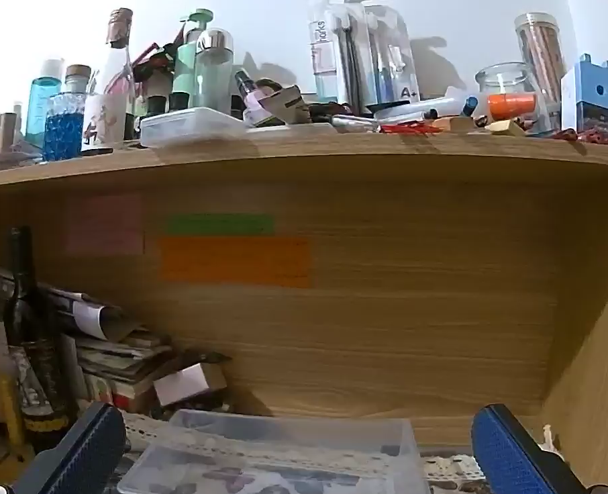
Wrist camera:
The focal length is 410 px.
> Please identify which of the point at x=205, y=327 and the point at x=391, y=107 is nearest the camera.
The point at x=391, y=107.
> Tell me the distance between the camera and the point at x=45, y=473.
2.6 inches.
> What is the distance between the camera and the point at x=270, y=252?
20.3 inches.
